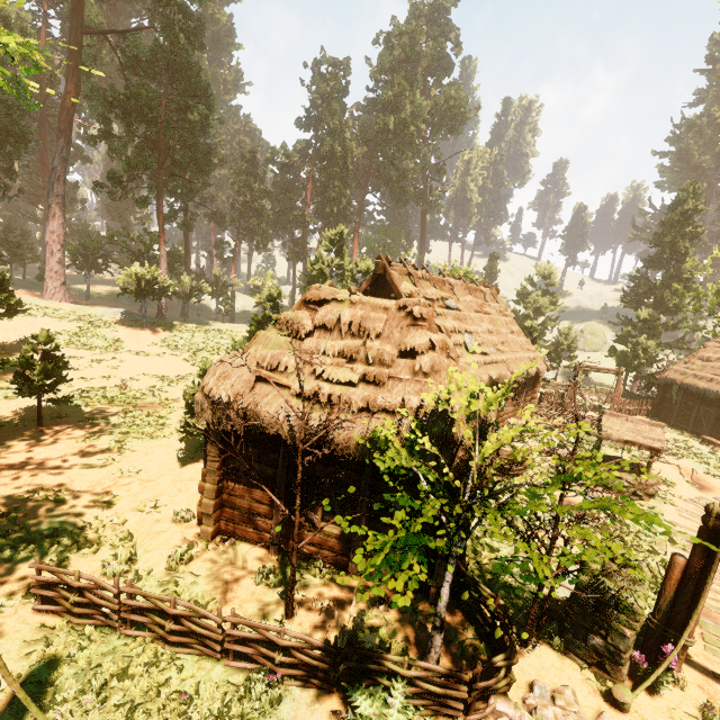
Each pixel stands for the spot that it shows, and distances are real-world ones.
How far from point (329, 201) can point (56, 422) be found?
47.9m

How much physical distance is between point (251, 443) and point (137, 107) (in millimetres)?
38154

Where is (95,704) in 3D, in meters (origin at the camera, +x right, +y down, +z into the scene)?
(-3.88, 5.05, 5.27)

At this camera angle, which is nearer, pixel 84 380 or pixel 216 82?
pixel 84 380

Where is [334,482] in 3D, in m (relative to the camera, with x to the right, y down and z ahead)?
(-0.60, 2.88, 8.49)

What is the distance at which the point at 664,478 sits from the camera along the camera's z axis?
1614 cm

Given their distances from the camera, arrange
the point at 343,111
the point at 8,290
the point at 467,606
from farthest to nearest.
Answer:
the point at 343,111, the point at 8,290, the point at 467,606

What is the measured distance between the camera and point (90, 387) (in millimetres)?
18094

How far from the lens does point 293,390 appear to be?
790cm

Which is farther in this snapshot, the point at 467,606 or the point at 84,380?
the point at 84,380

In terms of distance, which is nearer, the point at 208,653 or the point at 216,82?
the point at 208,653

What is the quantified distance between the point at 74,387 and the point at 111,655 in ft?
52.2

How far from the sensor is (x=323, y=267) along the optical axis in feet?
102

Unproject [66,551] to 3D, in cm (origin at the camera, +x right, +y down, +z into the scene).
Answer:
(-684, 447, 840)

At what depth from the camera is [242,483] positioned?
29.2 ft

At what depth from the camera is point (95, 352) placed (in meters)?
24.3

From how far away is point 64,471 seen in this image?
37.1 ft

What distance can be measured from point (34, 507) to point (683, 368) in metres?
38.1

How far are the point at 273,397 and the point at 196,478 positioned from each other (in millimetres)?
5955

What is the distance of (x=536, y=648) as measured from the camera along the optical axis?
7180 millimetres

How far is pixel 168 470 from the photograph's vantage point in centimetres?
1199

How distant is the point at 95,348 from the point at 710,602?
32.6 metres

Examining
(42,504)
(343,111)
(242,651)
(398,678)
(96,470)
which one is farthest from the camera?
(343,111)
